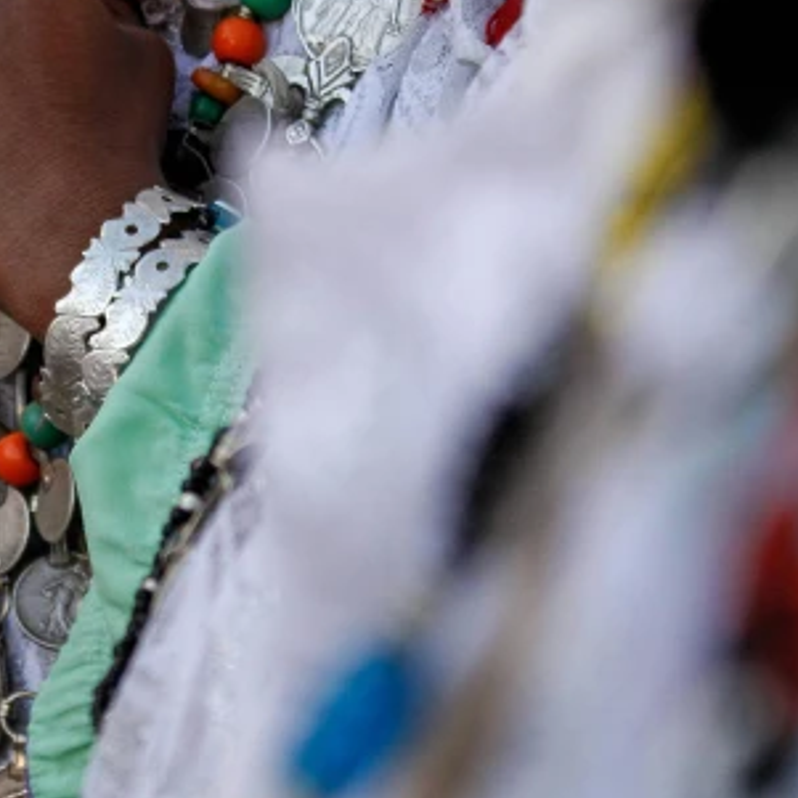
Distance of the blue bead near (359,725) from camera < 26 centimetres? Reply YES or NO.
NO
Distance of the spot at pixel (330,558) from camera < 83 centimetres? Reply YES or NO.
YES
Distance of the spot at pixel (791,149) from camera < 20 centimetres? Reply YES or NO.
NO
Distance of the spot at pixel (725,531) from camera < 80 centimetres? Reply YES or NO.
YES
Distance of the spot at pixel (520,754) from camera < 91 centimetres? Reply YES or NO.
YES
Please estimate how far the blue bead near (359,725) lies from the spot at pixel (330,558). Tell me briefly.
The distance from the blue bead near (359,725) to the spot at pixel (330,558) is 2.4 centimetres.
